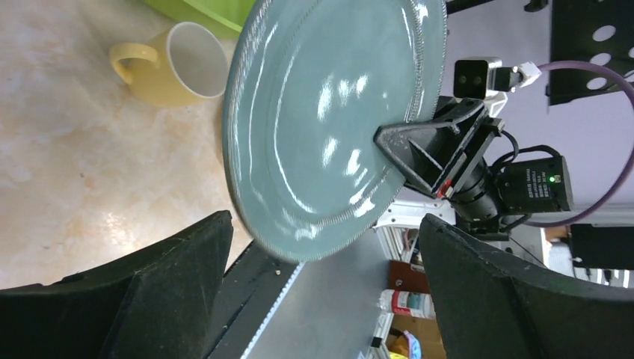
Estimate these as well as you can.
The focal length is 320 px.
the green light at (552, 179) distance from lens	30.7 centimetres
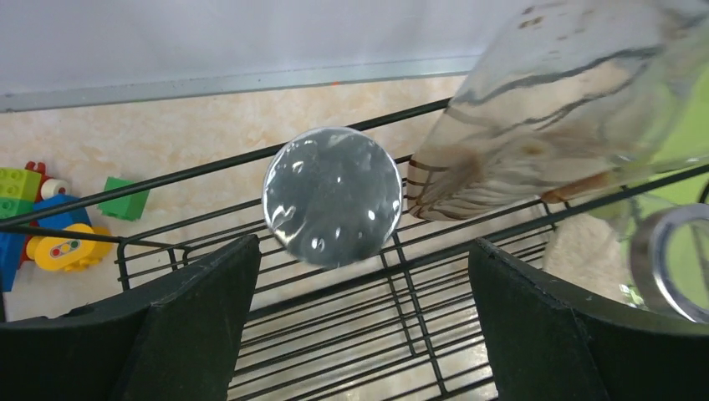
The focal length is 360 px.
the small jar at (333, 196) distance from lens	14.3 centimetres
